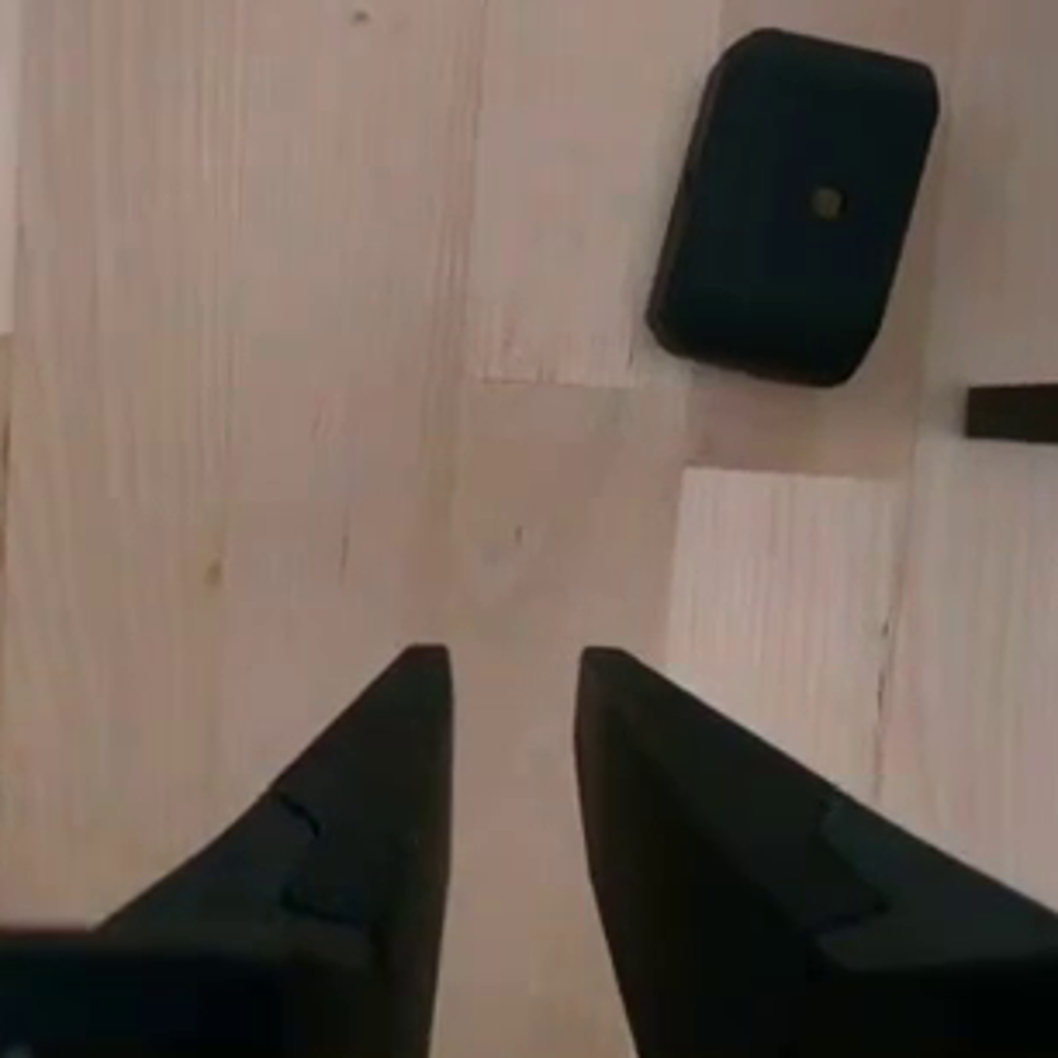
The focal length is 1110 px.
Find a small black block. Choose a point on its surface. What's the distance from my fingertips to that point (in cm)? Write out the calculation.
Where the fingertips would meet: pixel (521, 700), depth ≈ 10.9 cm
Small black block: pixel (821, 112), depth ≈ 20.4 cm
Ahead = object depth - fingertip depth = 20.4 - 10.9 = 9.5 cm
Right of the fingertips ≈ 6.5 cm
Down from the fingertips ≈ -9.2 cm
Straight-line distance = sqrt(ahead^2 + right^2 + down^2) = sqrt(9.5^2 + 6.5^2 + (-9.2)^2) = 14.7 cm
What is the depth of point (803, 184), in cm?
20.4
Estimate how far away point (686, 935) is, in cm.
7.3
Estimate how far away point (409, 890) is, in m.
0.061
